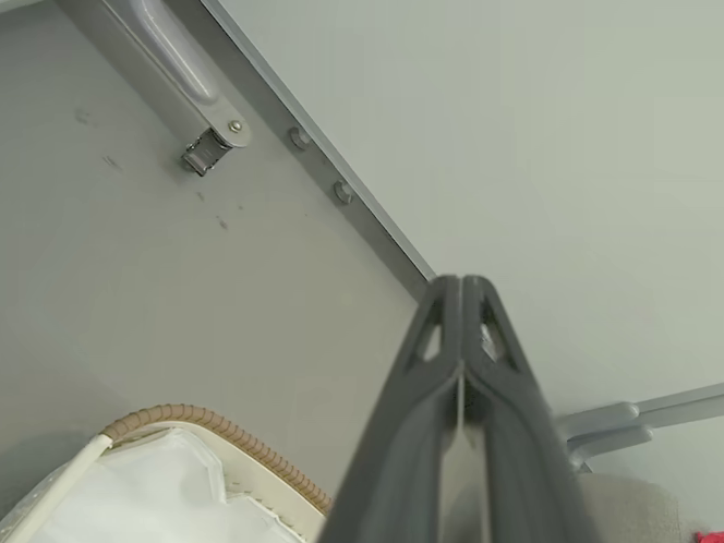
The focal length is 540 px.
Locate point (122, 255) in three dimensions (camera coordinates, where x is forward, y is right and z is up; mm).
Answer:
(554, -230, 16)

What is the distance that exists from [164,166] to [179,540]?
15.09 inches

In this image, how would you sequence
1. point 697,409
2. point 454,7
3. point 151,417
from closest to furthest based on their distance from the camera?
point 151,417
point 454,7
point 697,409

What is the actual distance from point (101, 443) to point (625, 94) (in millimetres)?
579

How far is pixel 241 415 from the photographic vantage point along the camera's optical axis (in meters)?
0.587

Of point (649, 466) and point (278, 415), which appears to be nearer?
point (278, 415)

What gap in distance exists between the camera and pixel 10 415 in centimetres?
44.5

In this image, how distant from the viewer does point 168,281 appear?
0.580m

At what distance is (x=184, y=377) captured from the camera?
1.826ft

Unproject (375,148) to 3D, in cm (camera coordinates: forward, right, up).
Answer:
(70.6, 2.0, 16.3)

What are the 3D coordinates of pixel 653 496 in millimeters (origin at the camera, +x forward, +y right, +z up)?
(594, 351, -274)

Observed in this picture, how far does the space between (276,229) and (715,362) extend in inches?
26.81

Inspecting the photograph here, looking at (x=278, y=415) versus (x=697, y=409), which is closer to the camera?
(x=278, y=415)

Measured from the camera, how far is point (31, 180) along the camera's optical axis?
0.516 m

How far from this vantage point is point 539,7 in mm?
530

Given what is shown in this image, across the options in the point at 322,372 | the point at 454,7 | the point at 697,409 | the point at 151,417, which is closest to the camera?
the point at 151,417

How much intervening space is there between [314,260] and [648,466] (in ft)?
2.437

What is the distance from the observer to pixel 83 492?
1.291 feet

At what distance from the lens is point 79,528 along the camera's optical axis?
39.4 centimetres

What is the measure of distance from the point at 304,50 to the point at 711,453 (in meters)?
0.933

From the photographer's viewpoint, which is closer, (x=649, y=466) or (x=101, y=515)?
(x=101, y=515)

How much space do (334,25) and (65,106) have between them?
293mm

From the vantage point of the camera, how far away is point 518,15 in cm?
54.3
